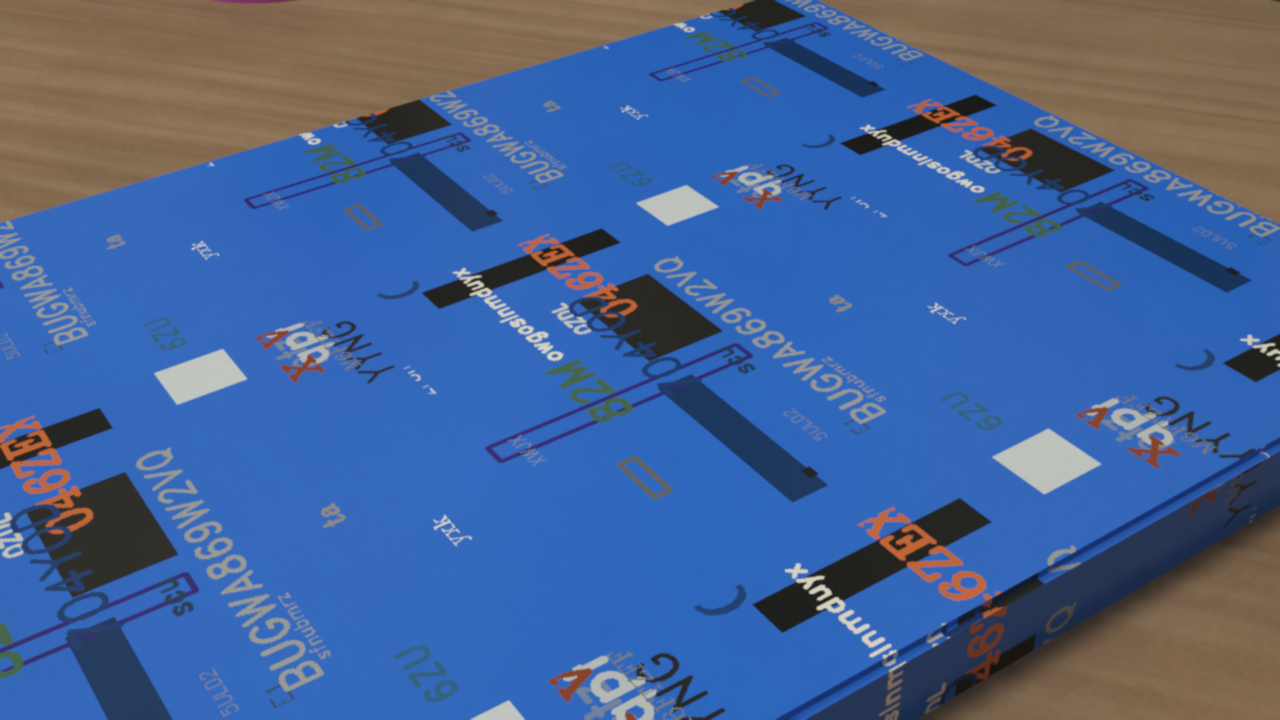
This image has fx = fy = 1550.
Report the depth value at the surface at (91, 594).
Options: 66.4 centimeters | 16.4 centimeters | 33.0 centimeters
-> 16.4 centimeters
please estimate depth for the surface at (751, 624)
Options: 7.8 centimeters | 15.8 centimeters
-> 15.8 centimeters
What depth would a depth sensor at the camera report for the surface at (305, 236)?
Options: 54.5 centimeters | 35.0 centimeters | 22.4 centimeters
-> 22.4 centimeters
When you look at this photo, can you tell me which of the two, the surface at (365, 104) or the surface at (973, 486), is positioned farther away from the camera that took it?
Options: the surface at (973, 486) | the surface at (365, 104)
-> the surface at (365, 104)
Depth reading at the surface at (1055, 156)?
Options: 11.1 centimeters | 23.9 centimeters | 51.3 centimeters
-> 23.9 centimeters
